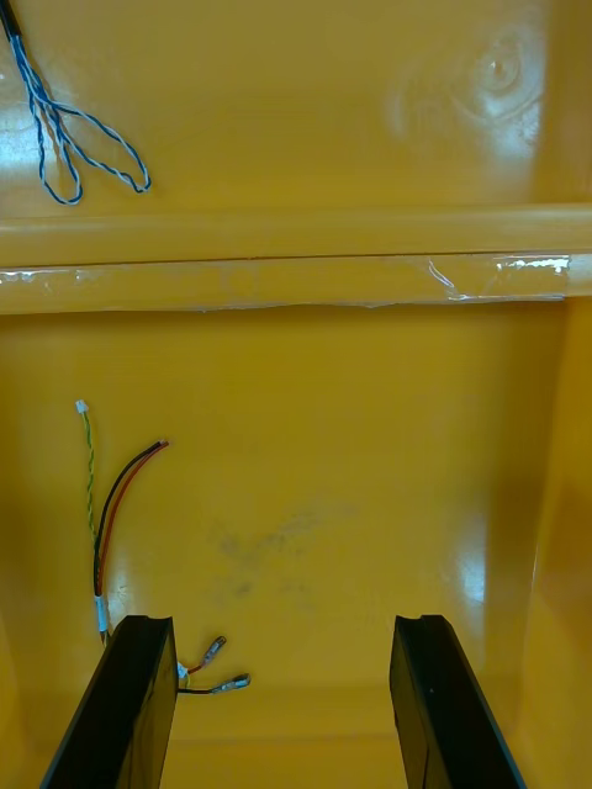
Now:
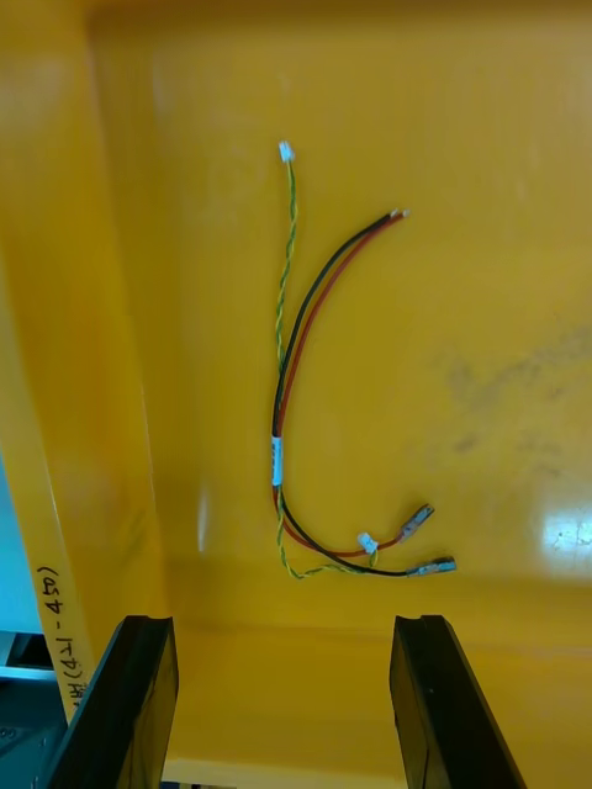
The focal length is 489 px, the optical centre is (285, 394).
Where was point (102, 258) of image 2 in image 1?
out of view
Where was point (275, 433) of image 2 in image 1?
[97, 593]
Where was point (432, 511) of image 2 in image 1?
[224, 641]
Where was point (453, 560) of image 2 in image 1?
[247, 677]
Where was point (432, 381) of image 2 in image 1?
[209, 549]
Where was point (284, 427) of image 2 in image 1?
[103, 587]
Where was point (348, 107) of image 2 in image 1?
[121, 378]
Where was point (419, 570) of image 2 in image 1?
[222, 687]
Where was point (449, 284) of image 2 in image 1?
[209, 485]
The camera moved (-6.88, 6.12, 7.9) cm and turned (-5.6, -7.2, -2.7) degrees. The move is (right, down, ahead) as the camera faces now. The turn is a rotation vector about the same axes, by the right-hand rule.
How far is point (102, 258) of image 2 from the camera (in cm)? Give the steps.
Match in image 1: out of view, so can't triangulate
Depth by eye ≈ 17.9 cm
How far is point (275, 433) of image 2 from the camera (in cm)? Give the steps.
Match in image 1: (97, 593)
Lens distortion: small
Corrected for the turn = (97, 593) rotated by (5.6, 7.2, 2.7) degrees = (162, 526)
Disparity in x = 162 - 275 = -113 px
Pixels from centre = 162 - 285 = -123 px
Depth = (focal length * move right - pixels from centre * move ahead) / disparity = (489 * (-6.88) - (-123) * 7.9) / (-113) = (-3364.32 - (-971.7)) / (-113) = -2392.62 / (-113) = 21.2 cm
